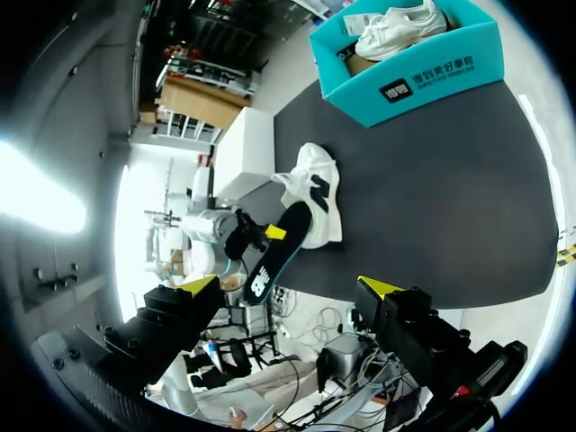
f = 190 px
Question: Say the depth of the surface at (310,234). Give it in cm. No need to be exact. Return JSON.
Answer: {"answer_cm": 42}

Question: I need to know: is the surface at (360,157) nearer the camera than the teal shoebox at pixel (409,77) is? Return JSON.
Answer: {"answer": false}

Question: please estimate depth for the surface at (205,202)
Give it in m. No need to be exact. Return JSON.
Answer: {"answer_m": 1.76}

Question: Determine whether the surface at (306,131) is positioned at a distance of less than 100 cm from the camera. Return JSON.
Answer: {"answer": true}

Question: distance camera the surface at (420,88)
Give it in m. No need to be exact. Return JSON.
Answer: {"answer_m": 0.24}

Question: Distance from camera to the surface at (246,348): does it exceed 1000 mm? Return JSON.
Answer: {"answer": true}

